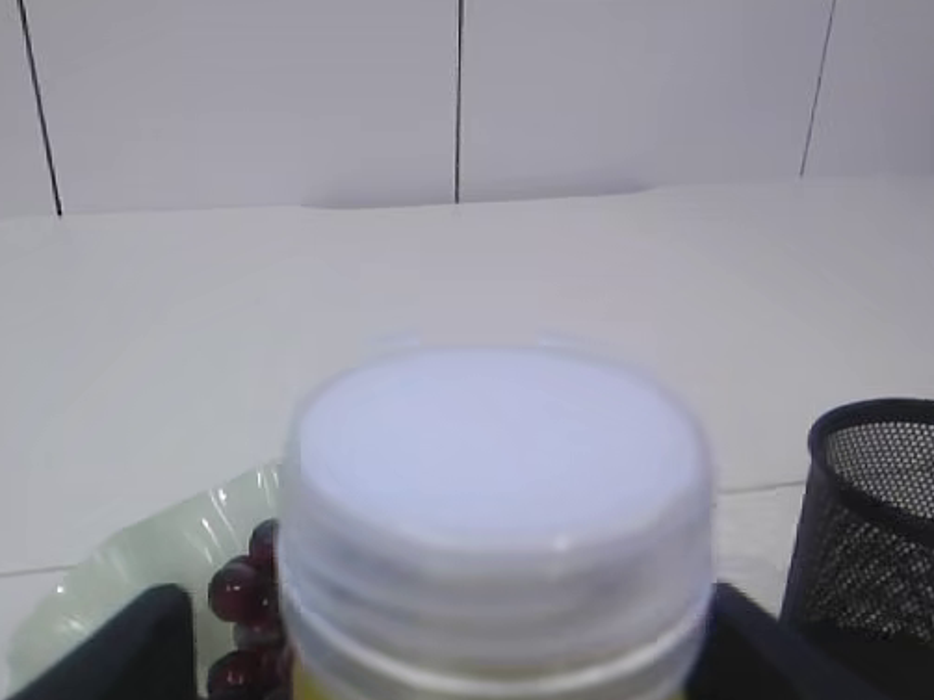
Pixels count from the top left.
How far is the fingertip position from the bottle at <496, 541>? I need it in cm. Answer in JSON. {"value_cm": 5.4}
